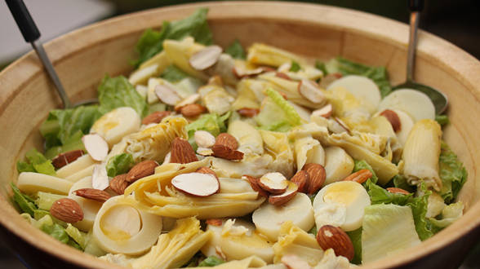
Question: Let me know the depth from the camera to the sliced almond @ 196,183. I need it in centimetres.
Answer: Around 30.6cm.

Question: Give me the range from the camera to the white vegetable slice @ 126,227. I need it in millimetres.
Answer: Around 306mm.

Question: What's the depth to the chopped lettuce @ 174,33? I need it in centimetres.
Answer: Around 44.7cm.

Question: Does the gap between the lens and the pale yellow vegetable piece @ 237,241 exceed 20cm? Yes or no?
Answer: Yes.

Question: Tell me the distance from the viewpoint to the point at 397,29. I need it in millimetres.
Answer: Around 419mm.

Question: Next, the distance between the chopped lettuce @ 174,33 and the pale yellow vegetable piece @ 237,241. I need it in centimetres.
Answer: Around 19.8cm.

